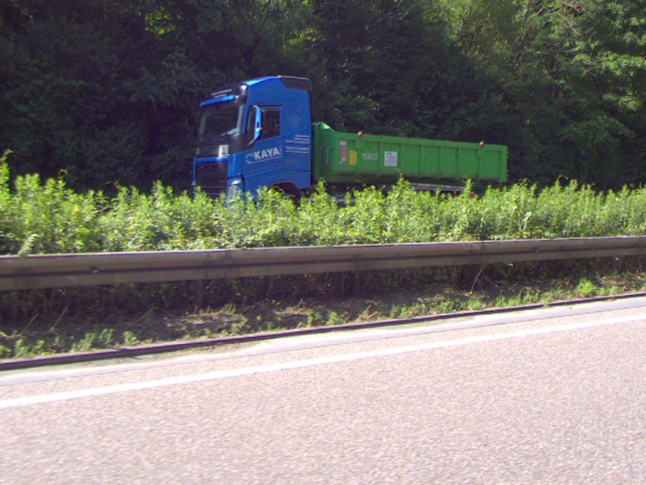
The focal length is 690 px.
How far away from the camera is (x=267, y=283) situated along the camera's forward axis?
814 cm

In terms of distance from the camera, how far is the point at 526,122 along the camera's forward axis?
38.2m

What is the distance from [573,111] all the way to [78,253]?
4033 cm

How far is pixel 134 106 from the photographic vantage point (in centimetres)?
2702

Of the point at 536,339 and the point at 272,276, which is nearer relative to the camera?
the point at 536,339

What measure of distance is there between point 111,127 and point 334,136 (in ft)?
32.1

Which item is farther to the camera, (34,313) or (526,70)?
(526,70)

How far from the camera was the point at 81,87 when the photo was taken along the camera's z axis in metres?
23.4

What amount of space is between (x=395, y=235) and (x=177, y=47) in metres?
18.8

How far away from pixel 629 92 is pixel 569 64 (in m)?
6.58

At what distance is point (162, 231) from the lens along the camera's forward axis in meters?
7.68

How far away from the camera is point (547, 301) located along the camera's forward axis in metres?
9.71

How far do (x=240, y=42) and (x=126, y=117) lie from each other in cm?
591

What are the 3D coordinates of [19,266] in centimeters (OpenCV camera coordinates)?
(-278, 22, 604)

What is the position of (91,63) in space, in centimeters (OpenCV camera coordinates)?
(-829, -616, 2344)

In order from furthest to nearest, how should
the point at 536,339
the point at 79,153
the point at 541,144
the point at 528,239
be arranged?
the point at 541,144 → the point at 79,153 → the point at 528,239 → the point at 536,339

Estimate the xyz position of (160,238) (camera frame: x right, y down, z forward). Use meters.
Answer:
(-1.83, -0.04, 7.55)

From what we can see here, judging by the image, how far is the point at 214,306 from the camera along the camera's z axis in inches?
299

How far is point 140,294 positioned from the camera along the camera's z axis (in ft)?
23.6

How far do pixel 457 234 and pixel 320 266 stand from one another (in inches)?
99.7

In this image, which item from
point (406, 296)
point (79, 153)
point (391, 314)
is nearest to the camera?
point (391, 314)

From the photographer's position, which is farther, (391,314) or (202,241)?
(391,314)

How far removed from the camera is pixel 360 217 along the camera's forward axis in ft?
30.1
